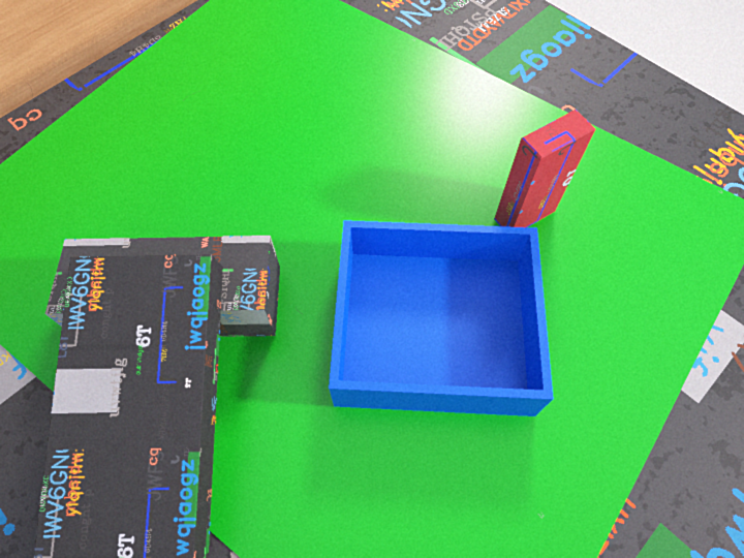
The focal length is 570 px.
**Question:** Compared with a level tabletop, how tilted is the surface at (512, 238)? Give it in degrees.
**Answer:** 88

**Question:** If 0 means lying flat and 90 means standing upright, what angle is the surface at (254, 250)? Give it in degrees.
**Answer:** 0

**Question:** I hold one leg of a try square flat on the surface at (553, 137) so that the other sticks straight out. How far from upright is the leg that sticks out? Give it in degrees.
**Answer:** 0

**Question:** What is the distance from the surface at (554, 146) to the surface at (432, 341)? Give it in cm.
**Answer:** 12.6

